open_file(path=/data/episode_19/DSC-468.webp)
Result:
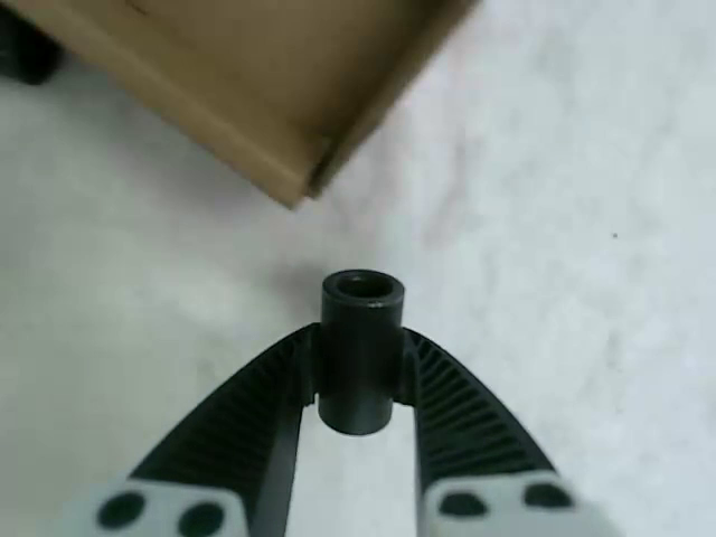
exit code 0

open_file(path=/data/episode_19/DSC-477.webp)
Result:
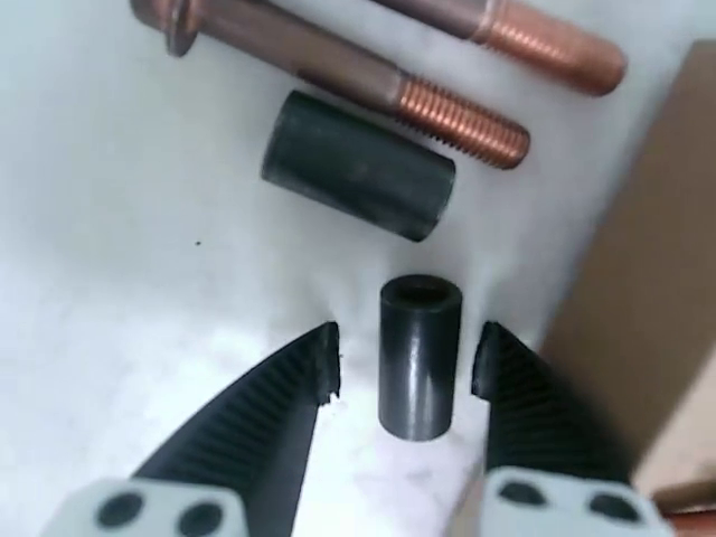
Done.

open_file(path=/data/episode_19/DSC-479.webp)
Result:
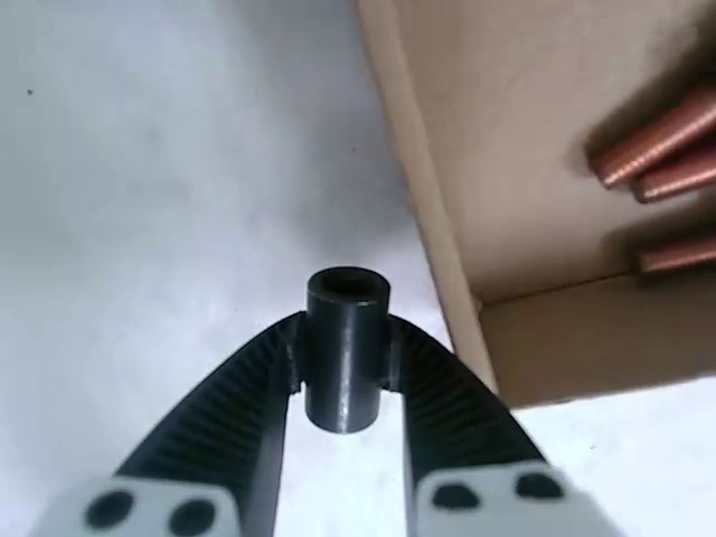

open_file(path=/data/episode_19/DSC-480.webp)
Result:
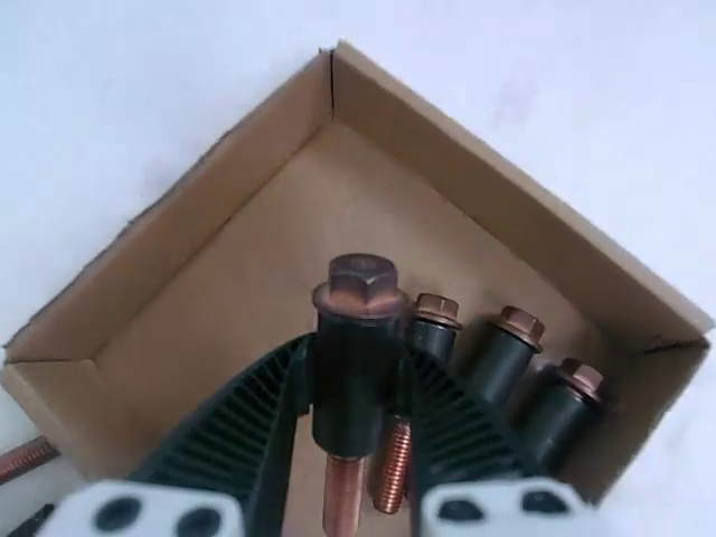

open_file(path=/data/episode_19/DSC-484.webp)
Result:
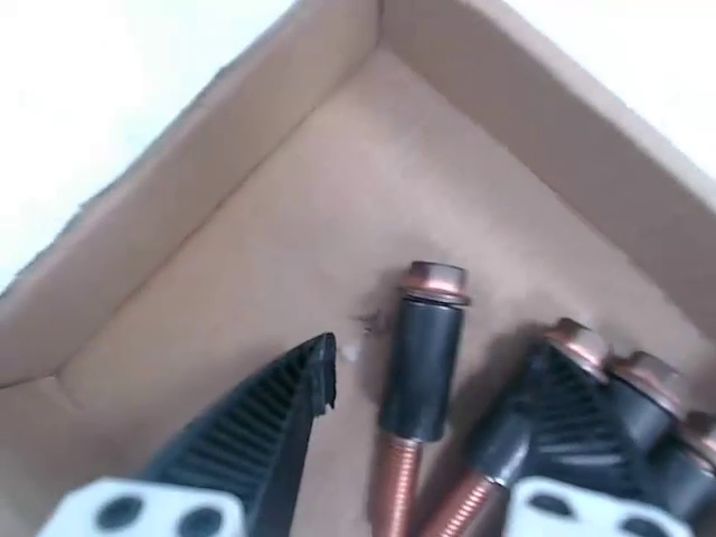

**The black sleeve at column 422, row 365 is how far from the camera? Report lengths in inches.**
5.3 inches

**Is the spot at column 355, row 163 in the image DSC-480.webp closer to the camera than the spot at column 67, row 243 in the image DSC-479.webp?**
no

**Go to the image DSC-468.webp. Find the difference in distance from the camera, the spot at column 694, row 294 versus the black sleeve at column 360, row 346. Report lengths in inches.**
1.1 inches

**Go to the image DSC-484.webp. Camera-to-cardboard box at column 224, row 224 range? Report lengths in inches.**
6.1 inches

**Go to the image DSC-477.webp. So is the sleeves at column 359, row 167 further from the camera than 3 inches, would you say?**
yes

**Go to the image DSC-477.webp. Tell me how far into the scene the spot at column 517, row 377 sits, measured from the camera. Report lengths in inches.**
4.4 inches

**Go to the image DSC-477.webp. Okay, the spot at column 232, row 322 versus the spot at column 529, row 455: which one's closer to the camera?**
the spot at column 529, row 455

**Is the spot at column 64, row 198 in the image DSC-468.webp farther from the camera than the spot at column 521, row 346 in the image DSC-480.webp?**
no

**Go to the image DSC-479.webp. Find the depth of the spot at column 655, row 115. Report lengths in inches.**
4.9 inches

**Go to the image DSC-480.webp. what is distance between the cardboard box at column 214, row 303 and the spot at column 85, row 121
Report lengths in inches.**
4.2 inches

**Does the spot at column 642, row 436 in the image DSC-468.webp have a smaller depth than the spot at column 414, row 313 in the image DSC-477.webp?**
no

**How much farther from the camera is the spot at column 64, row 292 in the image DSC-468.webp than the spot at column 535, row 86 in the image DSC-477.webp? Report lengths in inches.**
0.8 inches

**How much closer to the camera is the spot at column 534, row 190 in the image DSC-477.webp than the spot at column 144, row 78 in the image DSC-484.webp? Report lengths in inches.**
1.0 inches

